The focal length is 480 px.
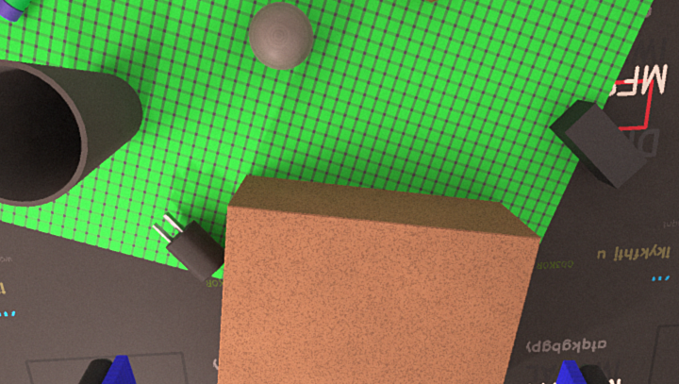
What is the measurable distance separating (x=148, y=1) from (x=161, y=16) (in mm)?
13

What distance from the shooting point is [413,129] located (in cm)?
36.5

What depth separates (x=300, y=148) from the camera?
14.41 inches

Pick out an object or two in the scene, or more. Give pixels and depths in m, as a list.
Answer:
- block (598, 142): 0.346 m
- ball (280, 36): 0.302 m
- charger (193, 247): 0.357 m
- cup (31, 127): 0.308 m
- box (367, 305): 0.318 m

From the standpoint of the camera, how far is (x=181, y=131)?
1.180 feet

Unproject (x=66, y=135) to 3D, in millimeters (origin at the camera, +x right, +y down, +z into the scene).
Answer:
(-190, -39, 337)

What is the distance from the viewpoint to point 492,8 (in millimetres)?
342

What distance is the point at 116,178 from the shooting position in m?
0.368

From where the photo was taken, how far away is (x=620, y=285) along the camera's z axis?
0.408 meters

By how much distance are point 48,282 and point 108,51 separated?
7.63 inches

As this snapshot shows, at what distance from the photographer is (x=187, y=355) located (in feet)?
1.358

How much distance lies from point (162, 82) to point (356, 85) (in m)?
0.140

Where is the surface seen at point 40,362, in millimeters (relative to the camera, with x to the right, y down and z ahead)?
(-256, 146, 411)

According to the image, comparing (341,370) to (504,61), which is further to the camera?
(504,61)

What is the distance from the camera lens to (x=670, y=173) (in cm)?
38.2

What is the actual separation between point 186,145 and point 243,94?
0.058 metres

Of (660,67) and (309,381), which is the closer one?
(309,381)
